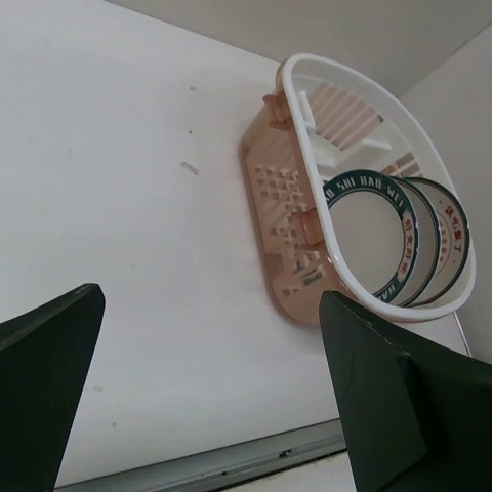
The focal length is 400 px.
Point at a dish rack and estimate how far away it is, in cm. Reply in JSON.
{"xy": [329, 122], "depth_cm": 72.6}
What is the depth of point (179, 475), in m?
0.435
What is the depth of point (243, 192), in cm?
64.6
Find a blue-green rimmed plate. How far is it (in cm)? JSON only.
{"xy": [372, 212], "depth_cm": 53.7}
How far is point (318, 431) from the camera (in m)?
0.544
